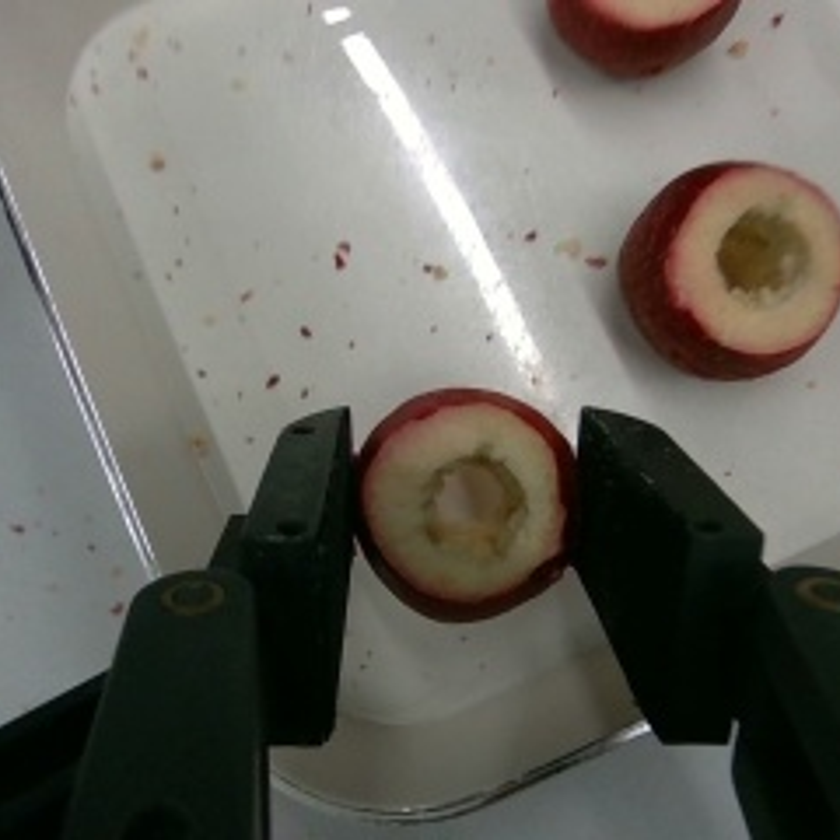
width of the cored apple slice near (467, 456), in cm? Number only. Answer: 2.3
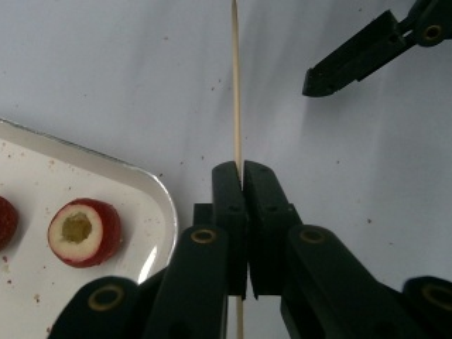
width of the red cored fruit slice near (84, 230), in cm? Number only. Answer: 3.0
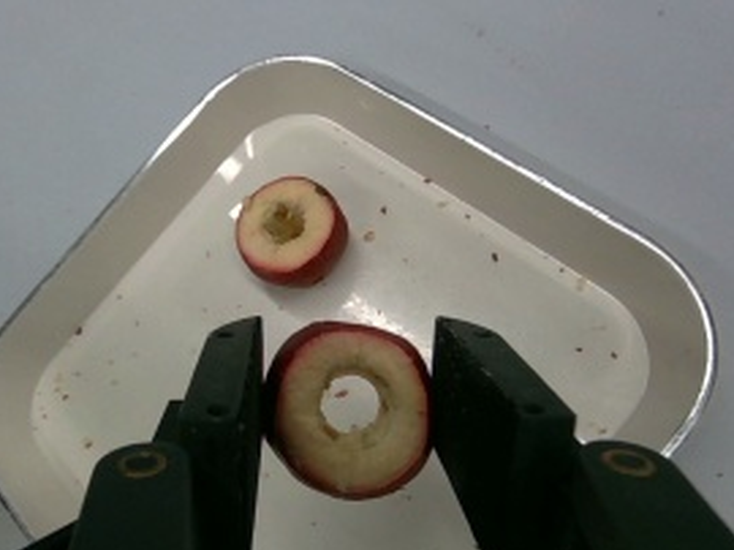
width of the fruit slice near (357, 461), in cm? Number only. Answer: 2.1
